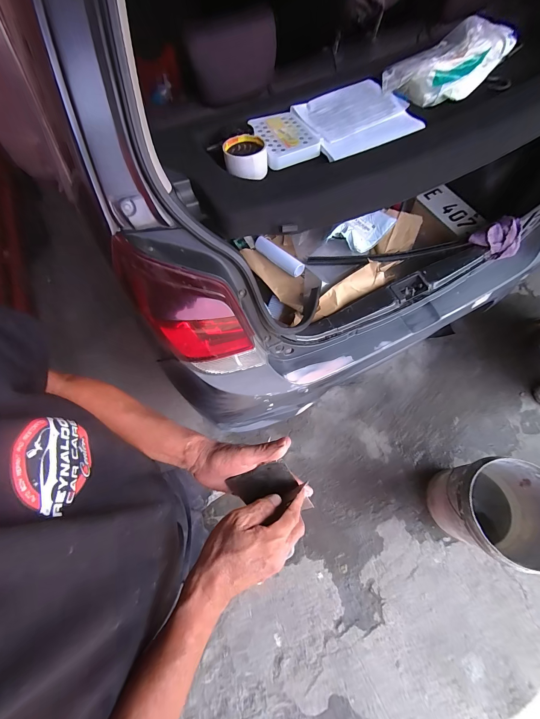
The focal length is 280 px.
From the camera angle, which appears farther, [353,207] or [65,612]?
[353,207]

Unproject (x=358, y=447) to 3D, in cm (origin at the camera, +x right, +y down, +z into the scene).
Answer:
(41.8, 41.4, 132.0)

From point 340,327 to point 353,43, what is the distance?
2.254ft

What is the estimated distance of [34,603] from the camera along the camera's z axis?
0.180m

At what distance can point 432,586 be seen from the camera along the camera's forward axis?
3.656ft

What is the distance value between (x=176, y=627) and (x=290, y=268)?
0.944 meters

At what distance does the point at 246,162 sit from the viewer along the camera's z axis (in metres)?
0.521

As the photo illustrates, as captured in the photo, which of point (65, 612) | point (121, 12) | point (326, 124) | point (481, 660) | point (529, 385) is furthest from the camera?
point (529, 385)

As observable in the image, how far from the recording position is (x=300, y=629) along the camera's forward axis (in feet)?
3.482

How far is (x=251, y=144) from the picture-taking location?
554 mm

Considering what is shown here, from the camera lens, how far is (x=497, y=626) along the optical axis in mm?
1056

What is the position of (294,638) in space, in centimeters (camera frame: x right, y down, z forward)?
(9.1, 104.8, 105.1)

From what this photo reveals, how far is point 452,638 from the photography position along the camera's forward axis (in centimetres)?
105.1

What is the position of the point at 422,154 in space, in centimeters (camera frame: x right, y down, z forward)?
(29.1, -39.0, 53.3)

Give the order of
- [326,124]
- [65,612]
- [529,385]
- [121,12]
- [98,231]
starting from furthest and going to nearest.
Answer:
[98,231]
[529,385]
[326,124]
[121,12]
[65,612]

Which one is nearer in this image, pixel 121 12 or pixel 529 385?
pixel 121 12

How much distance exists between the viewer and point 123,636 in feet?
0.818

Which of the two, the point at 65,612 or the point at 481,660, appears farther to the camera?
the point at 481,660

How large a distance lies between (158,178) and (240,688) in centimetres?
154.8

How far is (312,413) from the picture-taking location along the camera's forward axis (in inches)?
54.88

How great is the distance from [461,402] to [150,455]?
151.6 centimetres

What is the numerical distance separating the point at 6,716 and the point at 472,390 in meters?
1.732

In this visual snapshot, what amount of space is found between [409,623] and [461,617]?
20.6 cm
